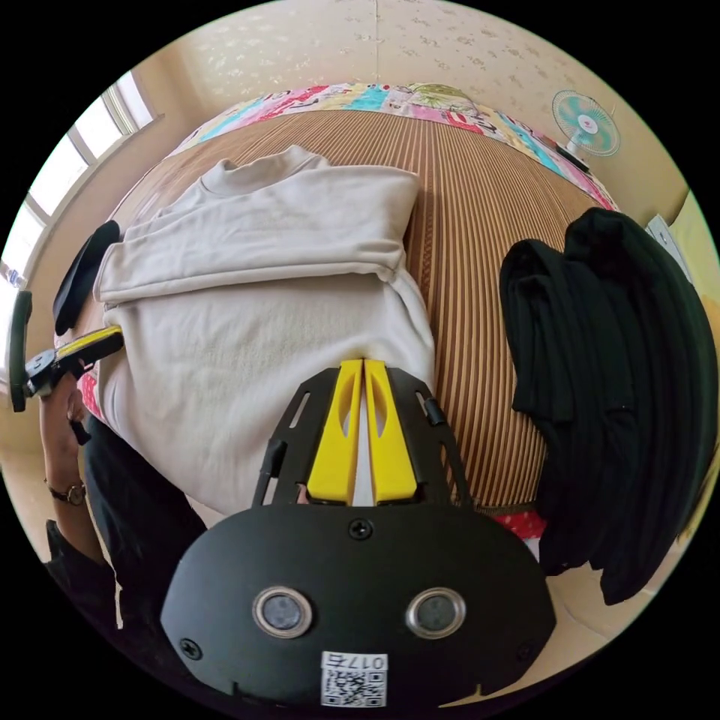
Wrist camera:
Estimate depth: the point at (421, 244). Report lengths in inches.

8.9 inches.

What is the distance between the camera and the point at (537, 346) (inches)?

6.9 inches.

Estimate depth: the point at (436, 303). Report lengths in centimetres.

20.7 centimetres.

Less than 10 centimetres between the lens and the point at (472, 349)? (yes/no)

No.

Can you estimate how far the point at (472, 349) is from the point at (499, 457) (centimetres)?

11.7 centimetres.

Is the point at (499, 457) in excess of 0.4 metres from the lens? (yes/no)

No.

